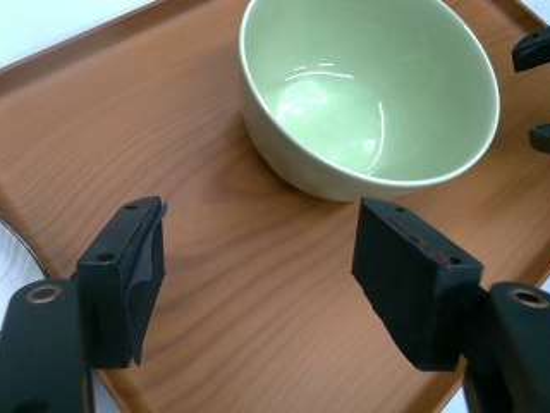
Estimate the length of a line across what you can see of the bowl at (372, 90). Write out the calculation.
True size ≈ 11.8 cm
Edge pixels: (243, 100), (497, 100)
Size in the image = 497 - 243 = 254 px
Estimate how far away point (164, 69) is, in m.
0.224
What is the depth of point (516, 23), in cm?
28.4
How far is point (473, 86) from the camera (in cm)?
17.9
